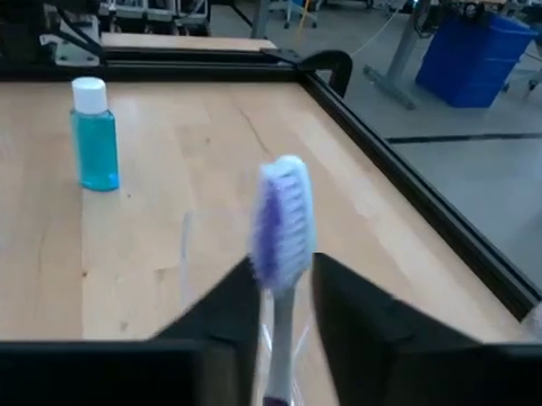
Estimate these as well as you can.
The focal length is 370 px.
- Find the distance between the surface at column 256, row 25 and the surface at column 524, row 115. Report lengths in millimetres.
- ~2276 mm
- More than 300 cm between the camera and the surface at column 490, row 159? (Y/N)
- N
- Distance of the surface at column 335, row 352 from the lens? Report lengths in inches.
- ~3.3 in
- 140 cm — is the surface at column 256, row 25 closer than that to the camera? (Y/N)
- N
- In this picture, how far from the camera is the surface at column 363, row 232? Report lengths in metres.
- ~0.331 m
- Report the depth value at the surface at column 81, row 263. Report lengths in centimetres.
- ~24.7 cm
